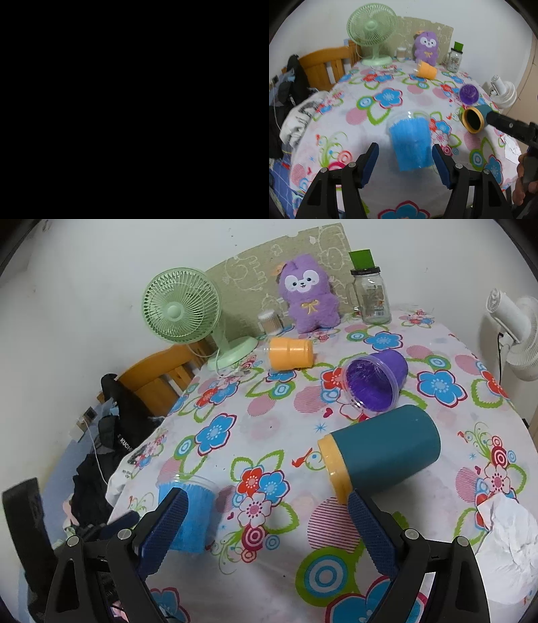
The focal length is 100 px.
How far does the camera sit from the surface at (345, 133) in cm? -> 19.4 centimeters
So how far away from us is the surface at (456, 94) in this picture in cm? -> 34.0 centimeters
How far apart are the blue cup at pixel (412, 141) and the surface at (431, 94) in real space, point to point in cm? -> 22.2 centimeters
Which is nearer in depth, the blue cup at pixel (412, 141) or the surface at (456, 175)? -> the surface at (456, 175)
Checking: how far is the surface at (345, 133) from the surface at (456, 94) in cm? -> 36.9 centimeters
